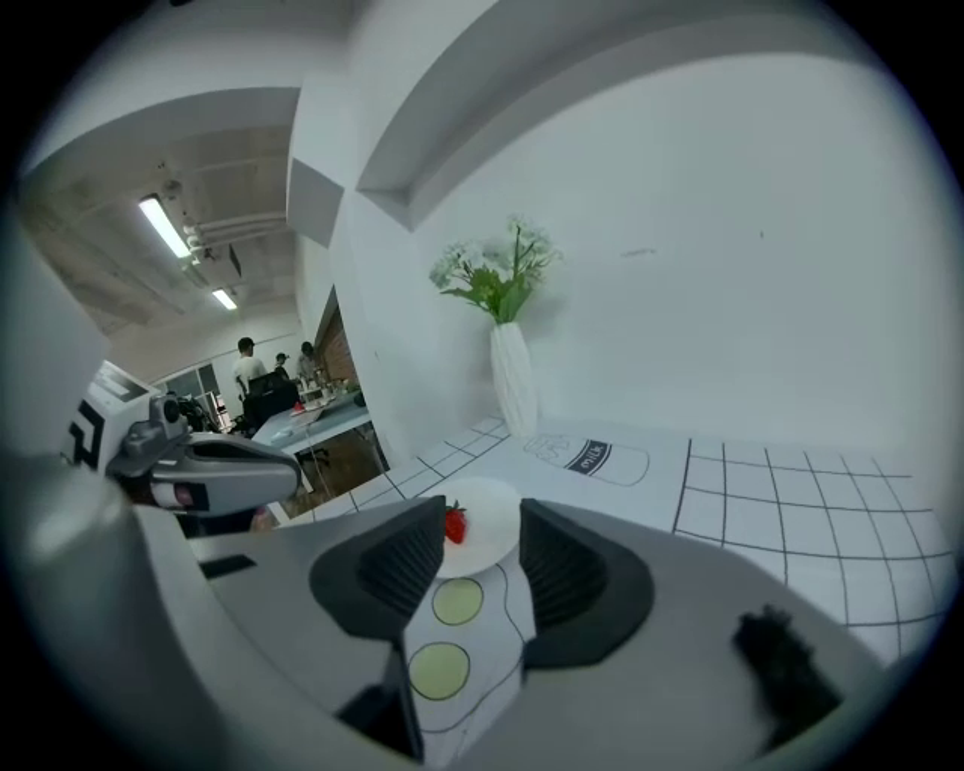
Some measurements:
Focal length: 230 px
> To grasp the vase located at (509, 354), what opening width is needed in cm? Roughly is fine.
That'd be about 7 cm.
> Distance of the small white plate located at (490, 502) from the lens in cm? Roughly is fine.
It's 27 cm away.
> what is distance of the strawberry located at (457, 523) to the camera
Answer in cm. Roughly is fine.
Depth: 22 cm.
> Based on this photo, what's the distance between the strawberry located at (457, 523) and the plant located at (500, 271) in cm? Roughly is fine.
My estimate is 35 cm.
